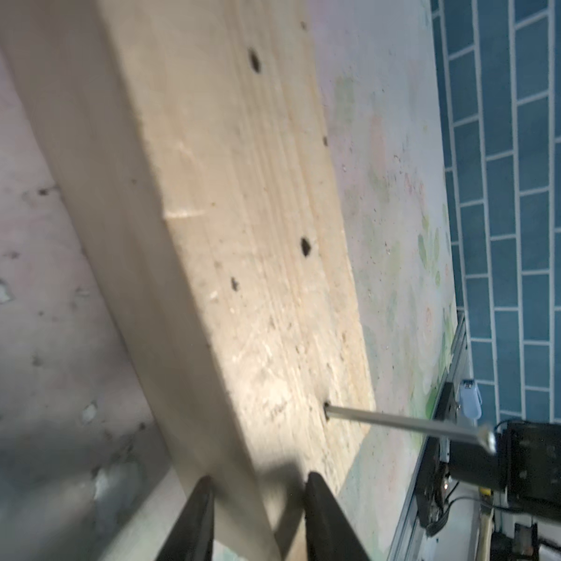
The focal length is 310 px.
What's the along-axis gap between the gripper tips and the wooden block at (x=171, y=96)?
0.012 meters
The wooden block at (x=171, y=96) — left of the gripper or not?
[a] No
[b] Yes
[b]
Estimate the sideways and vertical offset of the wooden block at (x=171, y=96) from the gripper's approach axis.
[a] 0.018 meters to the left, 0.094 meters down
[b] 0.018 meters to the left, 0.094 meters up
[b]
